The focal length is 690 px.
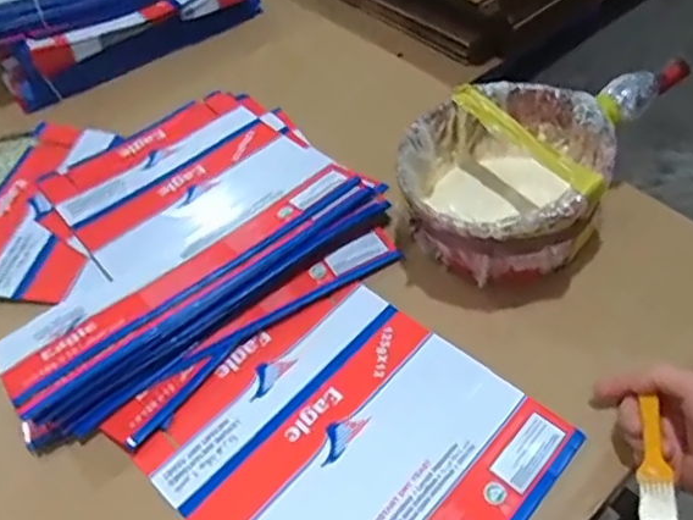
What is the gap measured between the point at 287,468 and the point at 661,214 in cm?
41.0

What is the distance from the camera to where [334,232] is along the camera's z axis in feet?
2.199

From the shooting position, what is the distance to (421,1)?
6.277 feet

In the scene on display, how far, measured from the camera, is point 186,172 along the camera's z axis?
782 mm

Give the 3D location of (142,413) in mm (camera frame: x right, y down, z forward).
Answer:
(-164, 123, 596)

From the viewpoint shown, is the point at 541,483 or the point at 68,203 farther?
the point at 68,203

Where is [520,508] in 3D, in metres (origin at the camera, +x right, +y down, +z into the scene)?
(0.124, 0.175, 0.492)

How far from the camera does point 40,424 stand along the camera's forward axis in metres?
0.581

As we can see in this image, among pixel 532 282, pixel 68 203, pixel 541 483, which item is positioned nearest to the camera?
pixel 541 483

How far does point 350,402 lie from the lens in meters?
0.573

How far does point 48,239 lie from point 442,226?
0.423 meters

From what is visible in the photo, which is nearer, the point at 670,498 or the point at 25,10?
the point at 670,498

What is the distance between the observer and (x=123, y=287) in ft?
2.150

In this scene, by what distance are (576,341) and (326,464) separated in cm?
23.3

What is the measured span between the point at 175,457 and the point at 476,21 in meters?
1.535

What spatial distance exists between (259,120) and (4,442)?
420 mm

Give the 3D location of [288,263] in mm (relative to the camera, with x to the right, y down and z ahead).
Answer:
(-52, 2, 654)

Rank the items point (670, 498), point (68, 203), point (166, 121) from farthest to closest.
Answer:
point (166, 121) → point (68, 203) → point (670, 498)

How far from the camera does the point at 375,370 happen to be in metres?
0.589

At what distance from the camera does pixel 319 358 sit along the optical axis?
60.8 centimetres

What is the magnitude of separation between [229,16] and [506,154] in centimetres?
51.3

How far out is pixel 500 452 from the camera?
0.521m

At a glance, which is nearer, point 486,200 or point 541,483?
point 541,483
